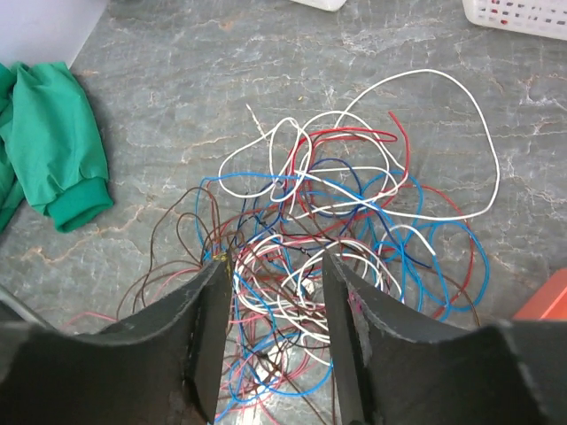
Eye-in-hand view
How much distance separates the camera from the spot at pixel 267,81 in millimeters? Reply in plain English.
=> Measured from the camera, the spot at pixel 267,81 is 408 mm away.
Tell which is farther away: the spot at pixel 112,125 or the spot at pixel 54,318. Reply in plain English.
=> From the camera's viewpoint, the farther of the spot at pixel 112,125 and the spot at pixel 54,318 is the spot at pixel 112,125.
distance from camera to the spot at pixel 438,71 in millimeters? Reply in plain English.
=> The spot at pixel 438,71 sits 342 mm from the camera.
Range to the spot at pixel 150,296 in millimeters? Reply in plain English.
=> From where the picture was taken, the spot at pixel 150,296 is about 374 mm away.
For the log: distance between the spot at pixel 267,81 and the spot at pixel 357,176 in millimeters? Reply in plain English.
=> In the real scene, the spot at pixel 267,81 and the spot at pixel 357,176 are separated by 166 mm, point to point.
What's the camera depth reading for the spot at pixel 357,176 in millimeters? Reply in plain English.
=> The distance between the lens and the spot at pixel 357,176 is 337 mm.
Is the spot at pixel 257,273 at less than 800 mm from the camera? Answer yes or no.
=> yes
